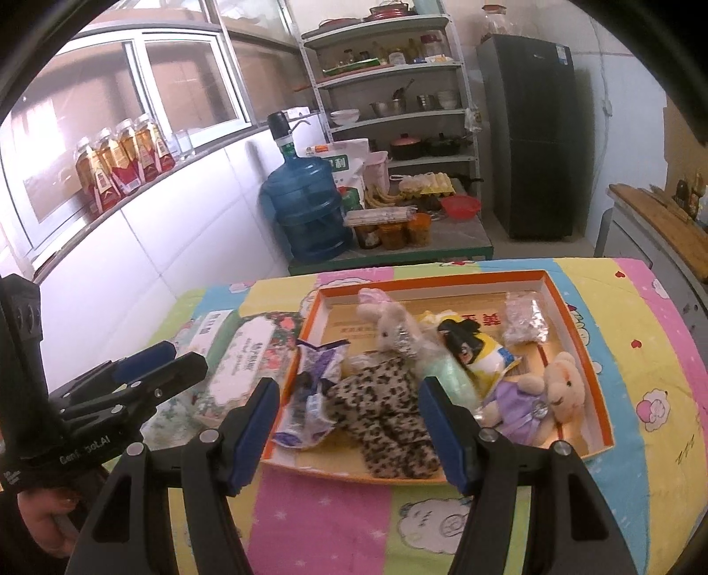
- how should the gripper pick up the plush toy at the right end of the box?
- Close gently around its soft body and lift straight up so it clears the box rim.
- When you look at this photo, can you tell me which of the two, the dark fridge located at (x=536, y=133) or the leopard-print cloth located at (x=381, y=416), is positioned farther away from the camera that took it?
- The dark fridge
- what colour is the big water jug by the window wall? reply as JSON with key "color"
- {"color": "blue"}
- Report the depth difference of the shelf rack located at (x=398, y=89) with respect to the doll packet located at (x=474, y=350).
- 1293 mm
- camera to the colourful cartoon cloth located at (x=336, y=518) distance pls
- 178 mm
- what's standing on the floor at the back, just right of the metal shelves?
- It's a tall dark fridge.
